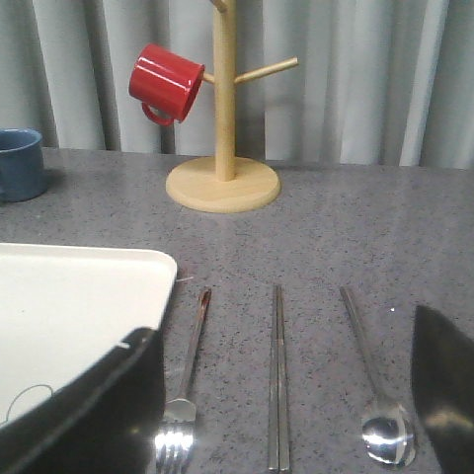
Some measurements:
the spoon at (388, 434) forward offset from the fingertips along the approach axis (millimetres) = 167
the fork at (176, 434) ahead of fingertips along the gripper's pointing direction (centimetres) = 15.9
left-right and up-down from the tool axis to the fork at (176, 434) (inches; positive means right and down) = [-2.9, 6.8]
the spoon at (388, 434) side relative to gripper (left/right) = right
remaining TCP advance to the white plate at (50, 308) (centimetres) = 26.8
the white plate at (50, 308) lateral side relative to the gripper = left
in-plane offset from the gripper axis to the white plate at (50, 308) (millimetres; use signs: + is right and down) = [-202, 143]
